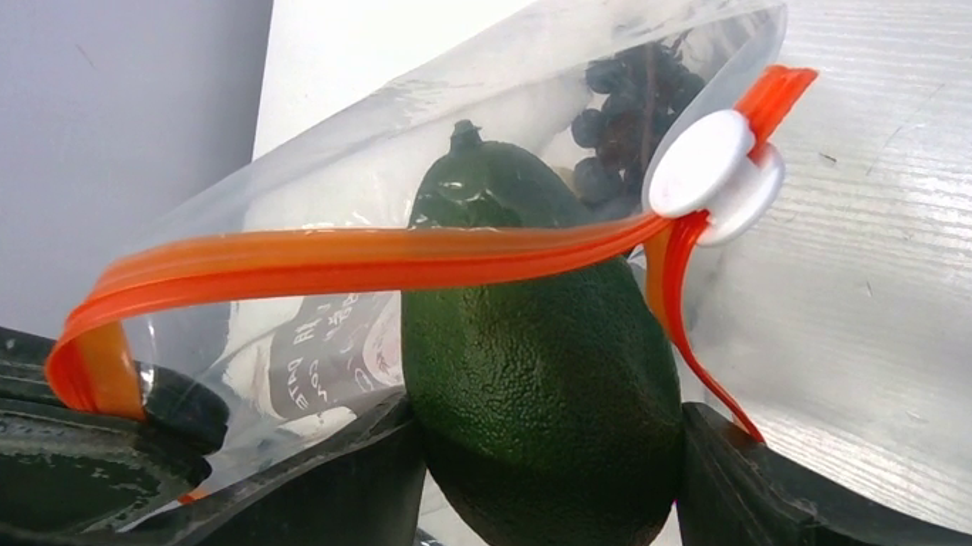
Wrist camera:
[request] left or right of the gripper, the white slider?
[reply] Right.
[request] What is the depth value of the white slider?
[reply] 11.4 centimetres.
